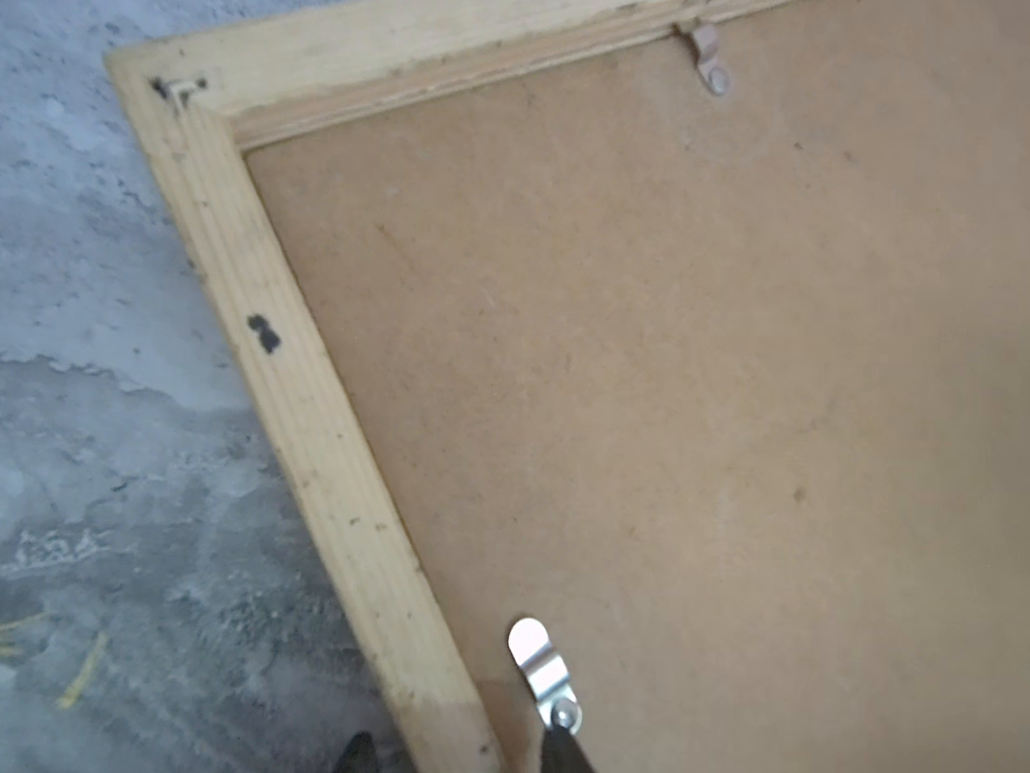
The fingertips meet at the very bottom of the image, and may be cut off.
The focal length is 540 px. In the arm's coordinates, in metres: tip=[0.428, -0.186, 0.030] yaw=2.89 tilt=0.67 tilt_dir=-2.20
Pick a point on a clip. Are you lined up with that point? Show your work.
Clip: pixel (545, 674)
Where the gripper would land, going straight down: (454, 765)
Offset right in the picture: about 0.020 m
Offset up in the picture: about 0.011 m
Picture right, in the arm's axes = (cos(yaw), sin(yaw)) = (cos(2.89), sin(2.89)) = (-0.969, 0.249)
Picture up, in the arm's axes = (-sin(yaw), cos(yaw)) = (-0.249, -0.969)
Move = offset right * picture right + offset up * picture up = 0.020 * (-0.969, 0.249) + 0.011 * (-0.249, -0.969) = (-0.022, -0.006) m
Goal = tip + move = (0.428, -0.186) + (-0.022, -0.006) = (0.406, -0.192) m
Length of the move = sqrt((-0.022)^2 + (-0.006)^2) = 0.023 m
Lined up (within 0.02 m)? 0.023 >= 0.02, so no
